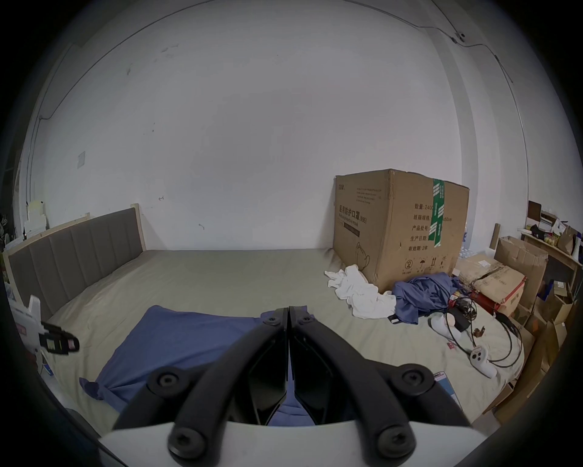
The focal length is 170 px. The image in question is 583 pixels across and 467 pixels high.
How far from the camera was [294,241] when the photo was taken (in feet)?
3.871

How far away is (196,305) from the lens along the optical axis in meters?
0.557

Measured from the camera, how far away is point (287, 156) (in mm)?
1027

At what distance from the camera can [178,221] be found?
108.5 cm

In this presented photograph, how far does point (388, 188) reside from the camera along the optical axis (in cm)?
51.5

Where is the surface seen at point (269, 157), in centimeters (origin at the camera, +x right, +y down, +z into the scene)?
(-14.1, -48.1, 102.2)

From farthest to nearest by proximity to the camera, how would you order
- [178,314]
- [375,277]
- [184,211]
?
1. [184,211]
2. [375,277]
3. [178,314]

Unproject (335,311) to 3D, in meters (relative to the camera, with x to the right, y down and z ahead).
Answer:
(0.152, 0.271, 0.556)

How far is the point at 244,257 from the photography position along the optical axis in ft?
3.310

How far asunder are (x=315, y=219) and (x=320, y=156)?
41.7 cm

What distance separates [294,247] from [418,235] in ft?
2.607

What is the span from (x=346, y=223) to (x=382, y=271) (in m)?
0.399

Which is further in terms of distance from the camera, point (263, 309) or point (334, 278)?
point (334, 278)

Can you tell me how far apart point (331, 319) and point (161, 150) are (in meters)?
1.468

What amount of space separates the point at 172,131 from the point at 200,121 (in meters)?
0.234

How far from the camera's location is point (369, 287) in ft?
1.969

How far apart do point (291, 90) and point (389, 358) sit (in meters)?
1.432

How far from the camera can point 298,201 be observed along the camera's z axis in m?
1.110

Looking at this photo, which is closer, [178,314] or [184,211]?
[178,314]

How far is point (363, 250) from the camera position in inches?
28.38

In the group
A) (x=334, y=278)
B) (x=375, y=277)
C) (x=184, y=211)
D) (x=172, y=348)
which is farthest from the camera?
(x=184, y=211)

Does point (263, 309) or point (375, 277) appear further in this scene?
point (375, 277)

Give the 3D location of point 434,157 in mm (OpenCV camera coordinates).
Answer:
(1213, -651, 1042)
